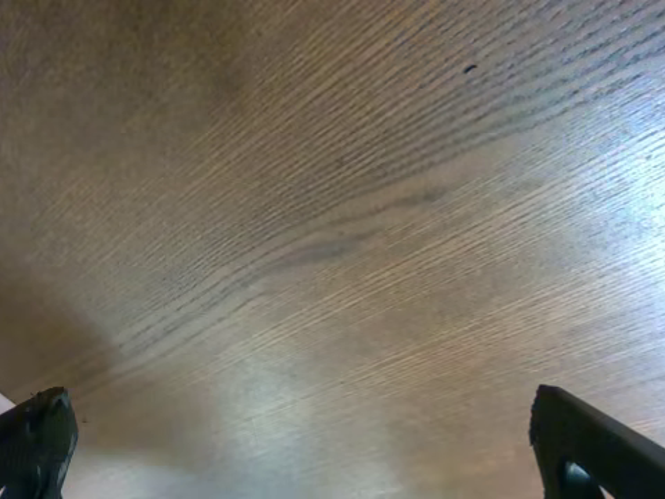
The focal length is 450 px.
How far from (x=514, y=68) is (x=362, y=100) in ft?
0.18

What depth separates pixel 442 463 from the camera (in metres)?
0.30

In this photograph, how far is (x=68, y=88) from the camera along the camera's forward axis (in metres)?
0.18

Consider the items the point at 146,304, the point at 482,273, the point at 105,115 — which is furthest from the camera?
the point at 146,304

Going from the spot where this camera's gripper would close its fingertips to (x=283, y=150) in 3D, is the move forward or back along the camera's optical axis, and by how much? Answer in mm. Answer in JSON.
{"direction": "forward", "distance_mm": 97}

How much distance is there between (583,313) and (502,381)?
2.26 inches

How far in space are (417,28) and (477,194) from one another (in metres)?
0.07

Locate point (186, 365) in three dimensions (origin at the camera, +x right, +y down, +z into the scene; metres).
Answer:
(-0.090, 0.071, 0.270)

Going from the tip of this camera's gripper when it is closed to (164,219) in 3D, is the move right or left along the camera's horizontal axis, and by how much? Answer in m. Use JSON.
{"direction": "left", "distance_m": 0.074}

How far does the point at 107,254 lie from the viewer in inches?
9.03

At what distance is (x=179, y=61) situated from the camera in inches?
6.86

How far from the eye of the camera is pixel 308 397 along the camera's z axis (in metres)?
0.28

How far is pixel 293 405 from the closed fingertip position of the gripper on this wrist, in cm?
19.7

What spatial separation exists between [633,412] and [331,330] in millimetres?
170

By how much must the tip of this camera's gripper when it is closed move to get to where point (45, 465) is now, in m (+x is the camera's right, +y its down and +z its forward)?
(-0.045, 0.006, -0.015)

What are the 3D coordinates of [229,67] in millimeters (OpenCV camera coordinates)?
(-41, -72, 174)

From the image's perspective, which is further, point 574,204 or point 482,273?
point 482,273

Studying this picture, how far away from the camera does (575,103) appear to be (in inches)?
6.83

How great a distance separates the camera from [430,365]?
0.25m

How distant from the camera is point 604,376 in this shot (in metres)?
0.24

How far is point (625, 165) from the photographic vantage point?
185mm

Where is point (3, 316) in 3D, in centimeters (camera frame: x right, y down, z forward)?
(-20.6, 4.2, 26.3)

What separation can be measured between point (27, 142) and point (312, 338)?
0.568 feet

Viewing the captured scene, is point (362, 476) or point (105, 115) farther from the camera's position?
point (362, 476)

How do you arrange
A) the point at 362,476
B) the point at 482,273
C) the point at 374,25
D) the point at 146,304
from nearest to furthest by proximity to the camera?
the point at 374,25 < the point at 482,273 < the point at 146,304 < the point at 362,476

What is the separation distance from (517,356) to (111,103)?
232 mm

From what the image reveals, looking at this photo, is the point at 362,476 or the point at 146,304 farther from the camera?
the point at 362,476
